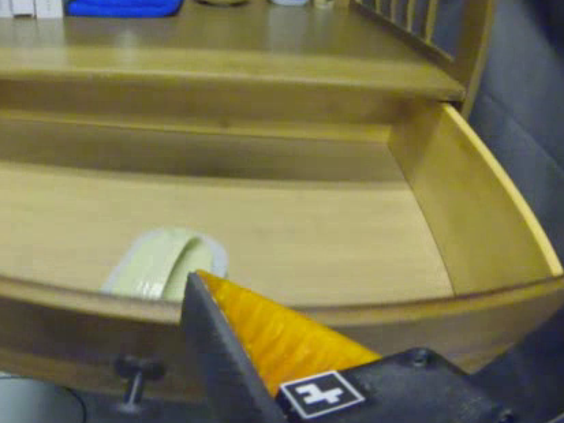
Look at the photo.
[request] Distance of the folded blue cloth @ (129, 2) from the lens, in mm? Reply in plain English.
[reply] The folded blue cloth @ (129, 2) is at a depth of 459 millimetres.
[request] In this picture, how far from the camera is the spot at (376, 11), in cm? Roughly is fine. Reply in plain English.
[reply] In this image, the depth of the spot at (376, 11) is roughly 56 centimetres.
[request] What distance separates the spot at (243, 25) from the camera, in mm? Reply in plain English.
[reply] The distance from the camera to the spot at (243, 25) is 482 millimetres.
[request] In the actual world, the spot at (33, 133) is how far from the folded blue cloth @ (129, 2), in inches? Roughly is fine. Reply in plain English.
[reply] The real-world distance between the spot at (33, 133) and the folded blue cloth @ (129, 2) is approximately 9 inches.
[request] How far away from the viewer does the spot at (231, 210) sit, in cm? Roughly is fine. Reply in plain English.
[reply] The distance from the camera to the spot at (231, 210) is 40 centimetres.
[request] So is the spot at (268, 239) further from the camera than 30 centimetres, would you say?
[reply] Yes
